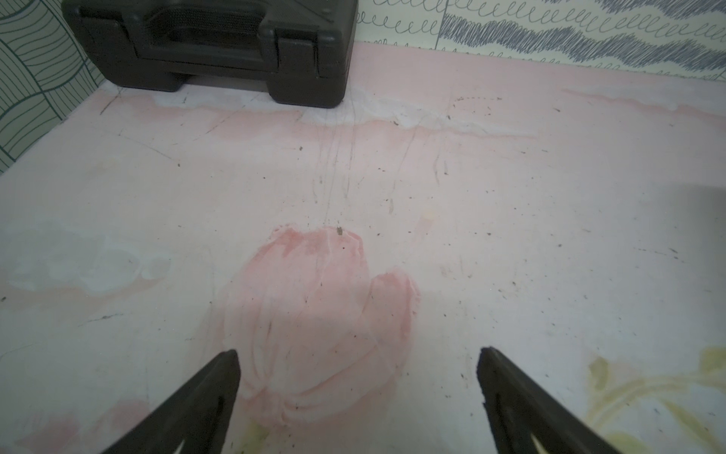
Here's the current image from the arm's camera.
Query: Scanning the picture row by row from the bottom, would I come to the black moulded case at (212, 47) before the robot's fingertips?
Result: no
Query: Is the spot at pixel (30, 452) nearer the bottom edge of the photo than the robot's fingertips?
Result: yes
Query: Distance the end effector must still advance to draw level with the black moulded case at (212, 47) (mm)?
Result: 195
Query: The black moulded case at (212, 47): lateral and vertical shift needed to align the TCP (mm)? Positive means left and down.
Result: 125, -114
